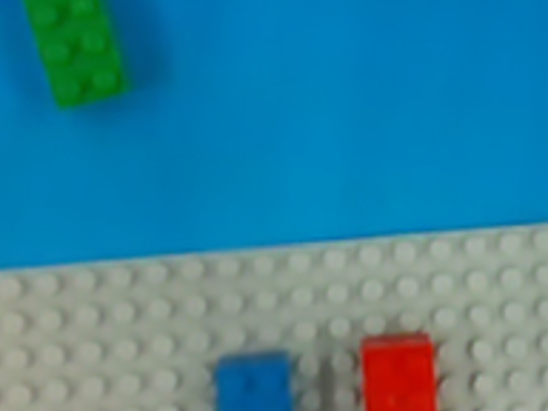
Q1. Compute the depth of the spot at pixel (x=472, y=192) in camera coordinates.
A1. 29.2 centimeters

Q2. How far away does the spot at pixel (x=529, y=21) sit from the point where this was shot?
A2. 28.6 centimeters

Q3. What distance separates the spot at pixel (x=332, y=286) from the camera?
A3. 29.3 centimeters

